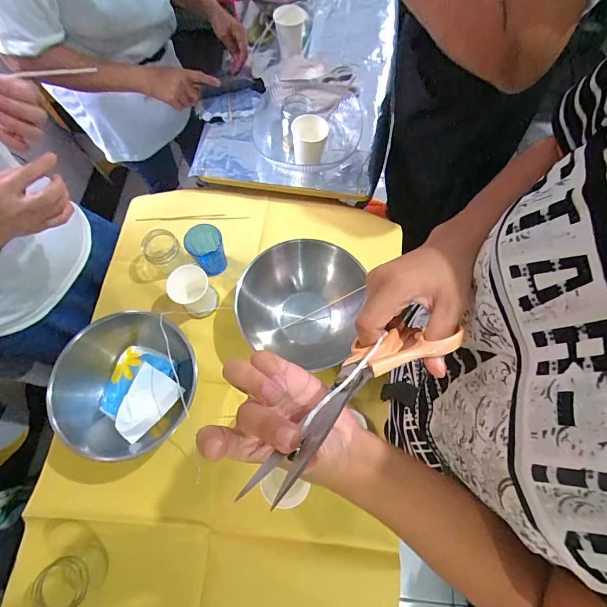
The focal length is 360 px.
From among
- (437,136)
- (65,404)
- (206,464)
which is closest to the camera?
(65,404)

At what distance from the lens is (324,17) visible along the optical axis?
0.933 metres

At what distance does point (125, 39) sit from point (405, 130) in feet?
2.013

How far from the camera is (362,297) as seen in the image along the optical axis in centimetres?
63.0

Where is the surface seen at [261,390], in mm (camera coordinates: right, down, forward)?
(-24, 49, 201)

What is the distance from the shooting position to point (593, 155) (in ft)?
0.706

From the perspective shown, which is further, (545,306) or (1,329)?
(1,329)

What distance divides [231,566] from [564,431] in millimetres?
561

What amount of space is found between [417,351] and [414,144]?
25.50 inches

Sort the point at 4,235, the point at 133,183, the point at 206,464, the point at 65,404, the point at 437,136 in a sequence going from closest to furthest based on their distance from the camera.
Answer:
1. the point at 4,235
2. the point at 65,404
3. the point at 206,464
4. the point at 437,136
5. the point at 133,183

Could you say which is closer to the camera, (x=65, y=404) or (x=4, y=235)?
(x=4, y=235)

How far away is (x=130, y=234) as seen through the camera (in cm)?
76.6

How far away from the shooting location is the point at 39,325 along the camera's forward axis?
2.214 feet

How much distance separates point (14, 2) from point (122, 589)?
962mm

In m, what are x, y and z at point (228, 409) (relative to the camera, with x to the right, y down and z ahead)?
(-0.135, 0.192, 0.643)

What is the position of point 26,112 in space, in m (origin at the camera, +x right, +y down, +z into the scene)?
(-0.319, -0.221, 0.410)

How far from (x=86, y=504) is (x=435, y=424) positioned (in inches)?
23.32

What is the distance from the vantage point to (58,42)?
26.14 inches

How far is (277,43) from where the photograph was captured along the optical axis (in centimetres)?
85.3

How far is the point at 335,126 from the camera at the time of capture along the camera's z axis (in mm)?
794

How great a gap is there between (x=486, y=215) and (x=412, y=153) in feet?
1.692

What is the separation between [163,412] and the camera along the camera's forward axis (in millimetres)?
619
